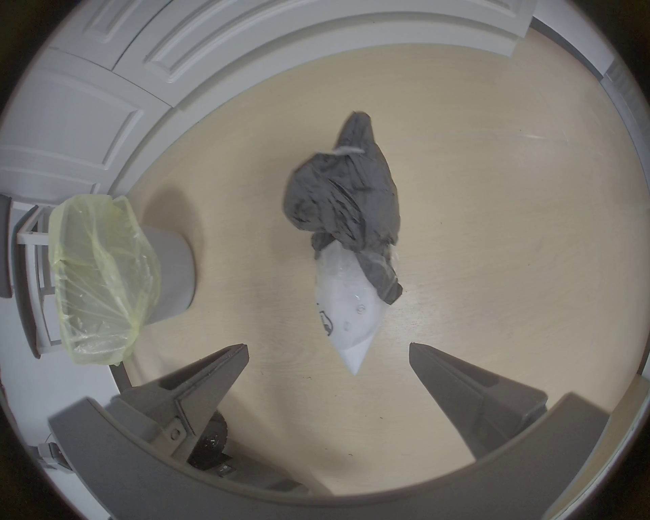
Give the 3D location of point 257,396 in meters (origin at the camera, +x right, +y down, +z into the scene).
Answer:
(-0.125, 0.249, 0.259)

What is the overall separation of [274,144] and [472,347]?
419mm

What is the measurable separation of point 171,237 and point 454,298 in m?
0.469

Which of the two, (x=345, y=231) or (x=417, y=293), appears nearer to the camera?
(x=345, y=231)

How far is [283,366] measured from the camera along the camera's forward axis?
0.244 metres

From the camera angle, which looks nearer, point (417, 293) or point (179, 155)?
point (417, 293)

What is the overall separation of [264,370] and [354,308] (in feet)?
0.718

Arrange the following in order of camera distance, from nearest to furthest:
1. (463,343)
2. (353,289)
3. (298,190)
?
(298,190), (353,289), (463,343)

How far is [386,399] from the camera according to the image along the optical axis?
20.2 cm

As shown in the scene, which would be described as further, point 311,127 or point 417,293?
point 311,127

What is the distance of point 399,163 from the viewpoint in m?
0.201

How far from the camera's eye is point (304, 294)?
0.234m

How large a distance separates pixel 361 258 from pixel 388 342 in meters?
0.132

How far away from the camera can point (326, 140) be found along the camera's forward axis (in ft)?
0.743

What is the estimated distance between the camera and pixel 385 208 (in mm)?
126

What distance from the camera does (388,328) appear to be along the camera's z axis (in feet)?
0.674

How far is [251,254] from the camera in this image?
257mm

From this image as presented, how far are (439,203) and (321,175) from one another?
6.47 inches

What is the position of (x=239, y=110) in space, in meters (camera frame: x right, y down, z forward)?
(-0.181, -0.315, 0.274)

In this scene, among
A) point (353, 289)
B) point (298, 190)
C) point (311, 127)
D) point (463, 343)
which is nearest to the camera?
point (298, 190)

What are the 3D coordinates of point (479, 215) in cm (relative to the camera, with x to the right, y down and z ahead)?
(19.6, -5.7, 17.5)

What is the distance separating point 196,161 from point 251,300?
1.089 ft

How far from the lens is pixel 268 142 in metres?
0.252
